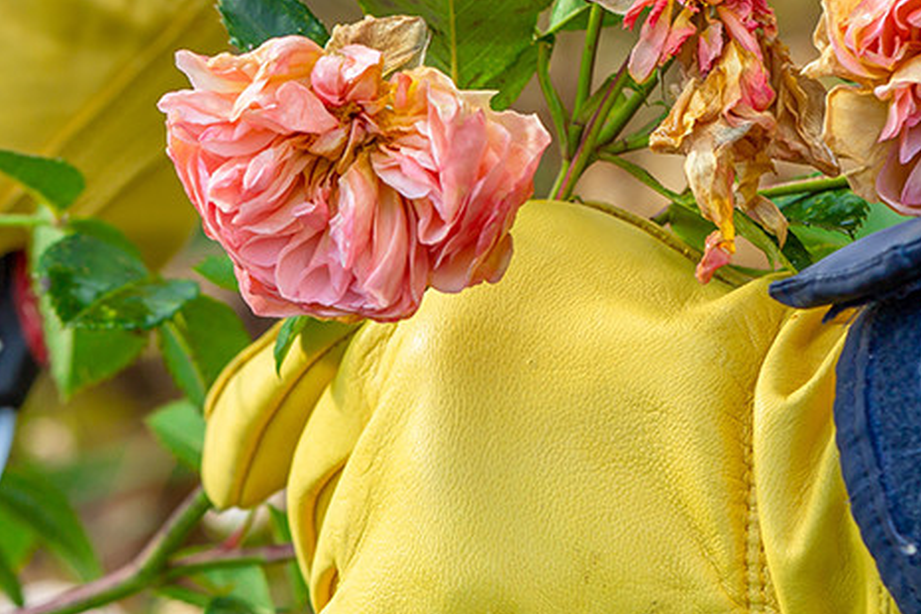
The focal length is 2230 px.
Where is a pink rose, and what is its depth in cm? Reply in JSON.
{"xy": [347, 173], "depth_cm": 42.0}
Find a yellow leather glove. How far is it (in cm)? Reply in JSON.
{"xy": [589, 515], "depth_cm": 45.5}
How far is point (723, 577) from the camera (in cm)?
44.8
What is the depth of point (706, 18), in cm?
44.0
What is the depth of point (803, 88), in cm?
44.9
